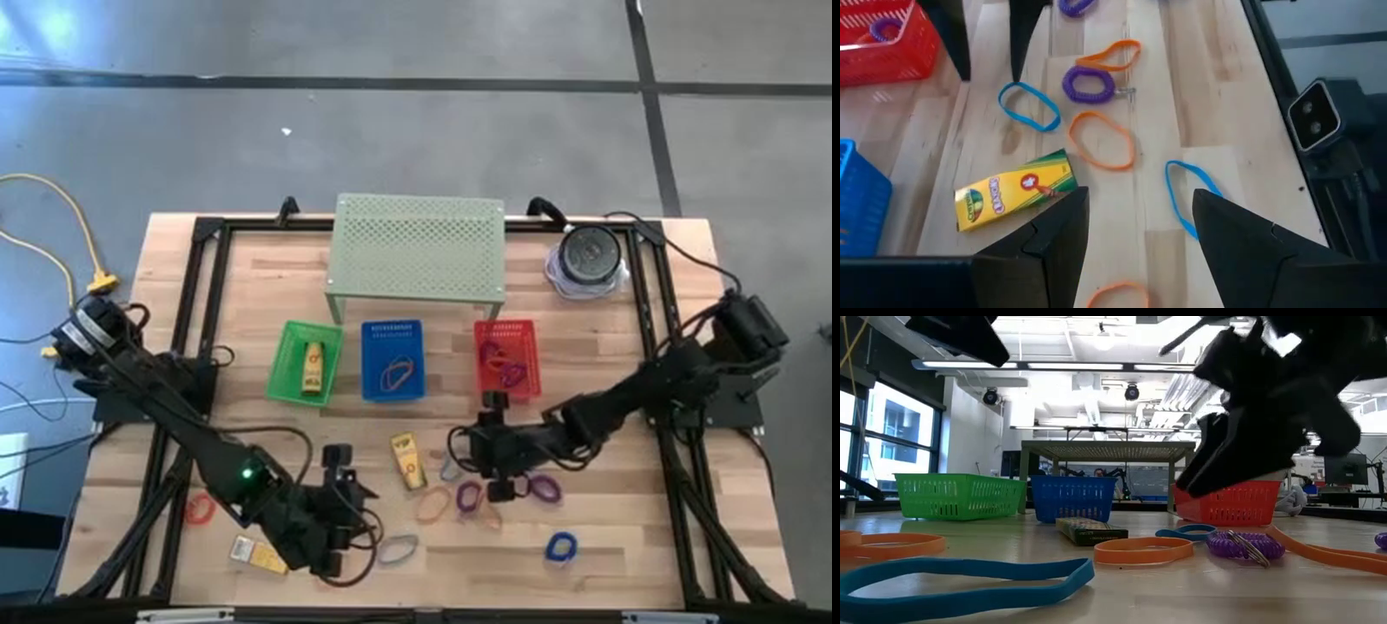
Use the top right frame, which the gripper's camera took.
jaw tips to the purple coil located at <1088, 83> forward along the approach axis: 19.3cm
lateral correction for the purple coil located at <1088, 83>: left
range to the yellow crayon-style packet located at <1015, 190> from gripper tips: 14.5cm
